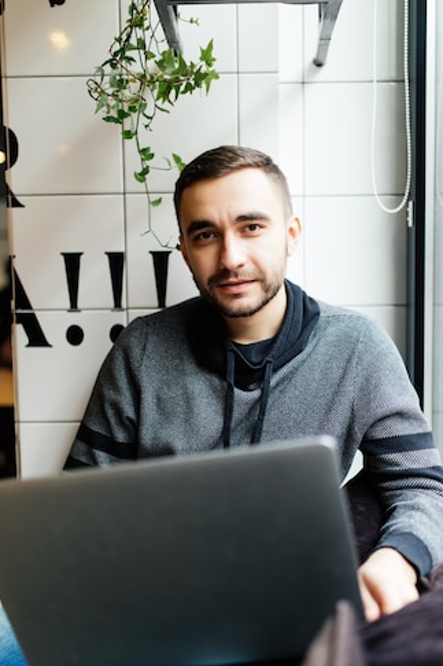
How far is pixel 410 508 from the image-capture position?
1175 millimetres

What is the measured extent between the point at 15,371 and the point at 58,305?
0.19 meters

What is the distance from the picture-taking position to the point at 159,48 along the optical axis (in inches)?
69.7

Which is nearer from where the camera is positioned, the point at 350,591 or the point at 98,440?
the point at 350,591

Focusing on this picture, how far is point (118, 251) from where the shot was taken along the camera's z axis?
5.88ft

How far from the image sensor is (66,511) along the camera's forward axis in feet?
2.47

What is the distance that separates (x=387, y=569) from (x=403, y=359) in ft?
2.80

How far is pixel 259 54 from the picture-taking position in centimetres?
175

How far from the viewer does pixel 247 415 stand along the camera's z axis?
139cm

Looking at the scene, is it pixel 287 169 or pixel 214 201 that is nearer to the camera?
pixel 214 201

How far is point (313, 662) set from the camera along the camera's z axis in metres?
0.64

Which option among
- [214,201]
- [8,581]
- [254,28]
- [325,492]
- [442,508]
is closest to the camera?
[325,492]

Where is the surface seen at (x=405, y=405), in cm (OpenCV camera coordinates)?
(33, 13, 133)

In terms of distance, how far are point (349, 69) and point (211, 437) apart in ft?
3.08

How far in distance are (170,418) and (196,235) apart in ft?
1.16

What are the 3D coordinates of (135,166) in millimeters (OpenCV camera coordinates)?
(-203, -390, 1780)

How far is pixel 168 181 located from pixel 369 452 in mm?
822

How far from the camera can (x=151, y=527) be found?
2.42ft

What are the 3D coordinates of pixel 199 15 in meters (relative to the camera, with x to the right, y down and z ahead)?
(-0.05, -0.73, 1.76)

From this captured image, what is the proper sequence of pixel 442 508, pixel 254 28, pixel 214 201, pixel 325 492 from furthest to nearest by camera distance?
pixel 254 28 → pixel 214 201 → pixel 442 508 → pixel 325 492

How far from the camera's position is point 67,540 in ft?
2.53

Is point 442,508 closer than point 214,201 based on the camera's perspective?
Yes

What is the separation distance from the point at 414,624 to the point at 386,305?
43.4 inches
